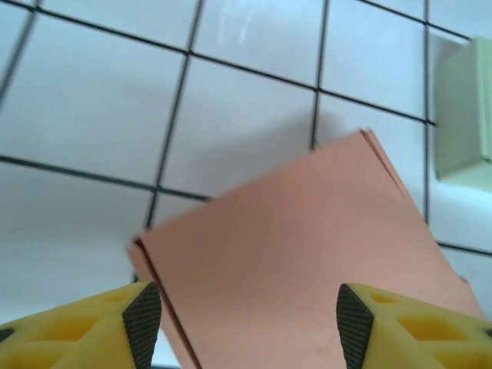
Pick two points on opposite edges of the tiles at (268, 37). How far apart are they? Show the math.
Physical span ≈ 9.5 cm
Edges: (199, 30), (318, 42)
Span in pixels = √((318 − 199)² + (42 − 30)²) = 120 px
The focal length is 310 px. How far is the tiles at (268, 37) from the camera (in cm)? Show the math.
Depth = focal length × physical span / span in pixels = 310 × 9.5 / 120 = 24.5 cm
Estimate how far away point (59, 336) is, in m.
0.07
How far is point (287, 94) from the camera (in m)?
0.23
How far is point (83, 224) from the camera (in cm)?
17.5
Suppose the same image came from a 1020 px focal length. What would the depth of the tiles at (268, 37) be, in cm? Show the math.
Depth = focal length × physical span / span in pixels = 1020 × 9.5 / 120 = 80.8 cm
